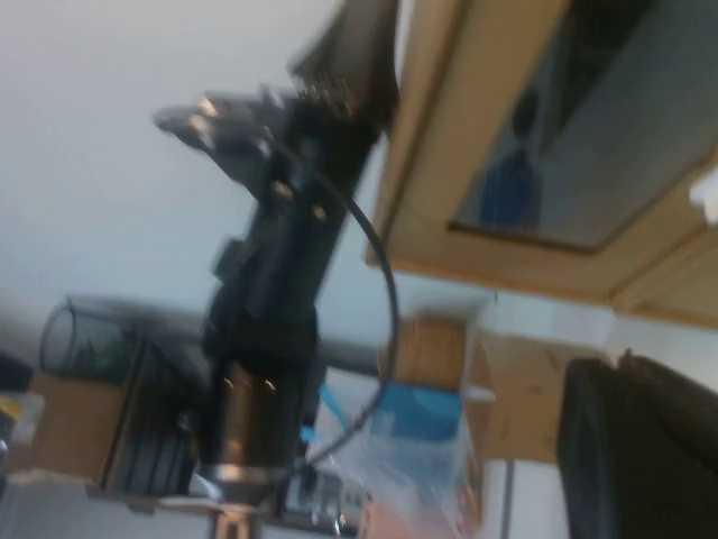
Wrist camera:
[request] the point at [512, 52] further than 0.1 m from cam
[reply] Yep
